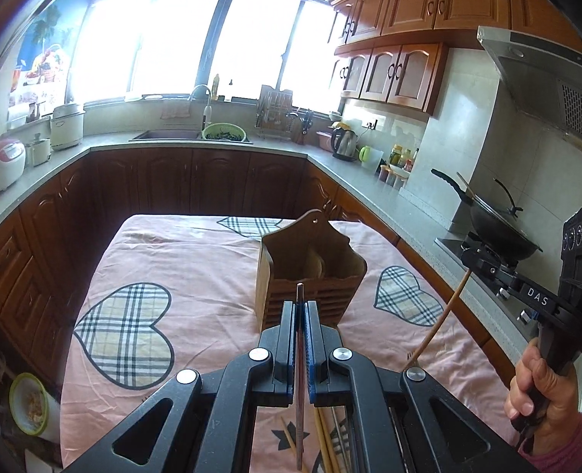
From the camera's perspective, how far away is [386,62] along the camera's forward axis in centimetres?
107.5

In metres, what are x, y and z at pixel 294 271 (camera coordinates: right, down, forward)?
(0.006, 0.054, 0.360)

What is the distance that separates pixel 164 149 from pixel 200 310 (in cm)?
119.3

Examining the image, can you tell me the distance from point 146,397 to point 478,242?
97.9 cm

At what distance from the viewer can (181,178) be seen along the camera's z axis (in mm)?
1311

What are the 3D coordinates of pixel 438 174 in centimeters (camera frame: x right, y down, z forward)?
(54.5, -23.8, 73.3)

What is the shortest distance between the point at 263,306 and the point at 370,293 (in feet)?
0.897

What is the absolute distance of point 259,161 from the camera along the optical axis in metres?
1.403

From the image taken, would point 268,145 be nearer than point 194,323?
No

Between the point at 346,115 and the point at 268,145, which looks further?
the point at 346,115

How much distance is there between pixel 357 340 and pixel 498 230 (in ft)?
1.934

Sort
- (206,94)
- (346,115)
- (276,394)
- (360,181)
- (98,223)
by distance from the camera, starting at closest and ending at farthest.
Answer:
1. (276,394)
2. (360,181)
3. (98,223)
4. (206,94)
5. (346,115)

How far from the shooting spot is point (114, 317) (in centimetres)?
28.8

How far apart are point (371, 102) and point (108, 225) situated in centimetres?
214.2

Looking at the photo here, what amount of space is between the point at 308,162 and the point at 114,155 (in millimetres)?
1238

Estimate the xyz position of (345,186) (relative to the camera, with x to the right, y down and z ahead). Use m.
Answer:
(0.251, -0.234, 1.053)

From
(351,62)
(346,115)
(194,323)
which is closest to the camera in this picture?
(194,323)

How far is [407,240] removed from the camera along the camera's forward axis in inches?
27.77

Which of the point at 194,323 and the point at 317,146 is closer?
the point at 194,323

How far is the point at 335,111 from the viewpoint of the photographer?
6.637 feet

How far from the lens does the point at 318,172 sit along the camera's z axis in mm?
1329

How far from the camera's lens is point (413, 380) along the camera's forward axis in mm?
54

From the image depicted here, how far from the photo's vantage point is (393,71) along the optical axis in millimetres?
1025
